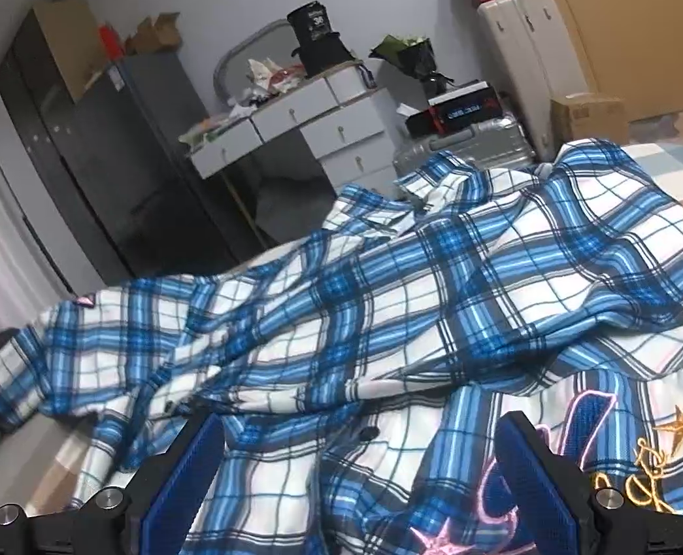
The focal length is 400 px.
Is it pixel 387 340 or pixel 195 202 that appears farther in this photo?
pixel 195 202

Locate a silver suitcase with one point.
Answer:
(466,150)

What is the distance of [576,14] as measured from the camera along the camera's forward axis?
1.296 m

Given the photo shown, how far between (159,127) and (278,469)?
1.981 meters

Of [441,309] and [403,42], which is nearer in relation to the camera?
[441,309]

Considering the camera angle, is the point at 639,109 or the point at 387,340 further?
the point at 639,109

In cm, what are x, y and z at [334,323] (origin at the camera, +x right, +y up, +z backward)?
(-0.5, -3.5, -30.4)

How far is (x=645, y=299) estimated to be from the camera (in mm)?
162

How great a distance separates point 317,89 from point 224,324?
1.350 metres

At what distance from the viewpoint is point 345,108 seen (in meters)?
1.510

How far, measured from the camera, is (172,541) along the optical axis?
0.214 ft

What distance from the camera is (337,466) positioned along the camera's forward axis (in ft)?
0.525

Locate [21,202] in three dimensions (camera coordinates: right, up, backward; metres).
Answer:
(-2.351, 0.580, -2.227)

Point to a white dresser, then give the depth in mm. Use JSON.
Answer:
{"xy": [310, 124], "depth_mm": 1579}

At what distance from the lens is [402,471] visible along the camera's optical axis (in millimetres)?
154

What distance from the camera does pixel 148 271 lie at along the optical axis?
90.75 inches

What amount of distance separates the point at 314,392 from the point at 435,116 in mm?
1214

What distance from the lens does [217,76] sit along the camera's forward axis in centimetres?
193.4

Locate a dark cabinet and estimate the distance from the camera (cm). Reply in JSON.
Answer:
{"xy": [114, 163], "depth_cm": 190.8}

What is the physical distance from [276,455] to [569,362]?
0.159m
